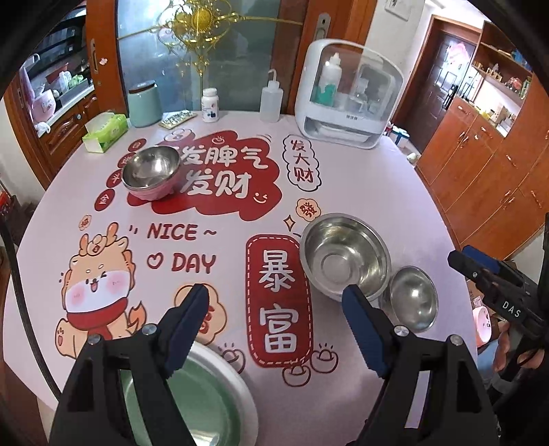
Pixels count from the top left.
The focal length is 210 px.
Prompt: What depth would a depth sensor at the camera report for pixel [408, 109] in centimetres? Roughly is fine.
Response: roughly 223 centimetres

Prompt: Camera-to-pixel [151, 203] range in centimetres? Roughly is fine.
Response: roughly 36 centimetres

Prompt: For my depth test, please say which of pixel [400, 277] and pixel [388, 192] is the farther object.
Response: pixel [388, 192]

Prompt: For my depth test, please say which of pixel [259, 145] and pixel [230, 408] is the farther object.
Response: pixel [259, 145]

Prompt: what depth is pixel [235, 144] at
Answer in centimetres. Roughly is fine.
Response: roughly 48 centimetres

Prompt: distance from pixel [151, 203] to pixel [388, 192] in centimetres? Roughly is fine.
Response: roughly 54 centimetres

